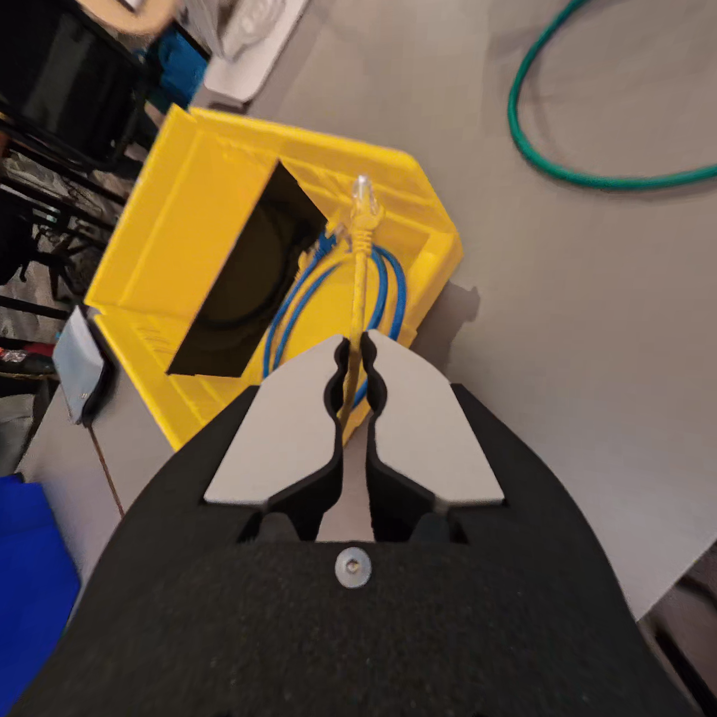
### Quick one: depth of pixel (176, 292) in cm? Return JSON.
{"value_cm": 35.3}

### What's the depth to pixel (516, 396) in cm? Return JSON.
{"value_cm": 19.6}

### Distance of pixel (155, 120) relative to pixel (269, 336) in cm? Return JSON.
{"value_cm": 298.3}

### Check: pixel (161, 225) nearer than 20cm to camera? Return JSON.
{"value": false}

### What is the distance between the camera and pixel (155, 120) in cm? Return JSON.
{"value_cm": 223.6}

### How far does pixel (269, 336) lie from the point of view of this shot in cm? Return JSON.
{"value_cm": 28.5}

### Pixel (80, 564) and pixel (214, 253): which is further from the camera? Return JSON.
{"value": "pixel (80, 564)"}

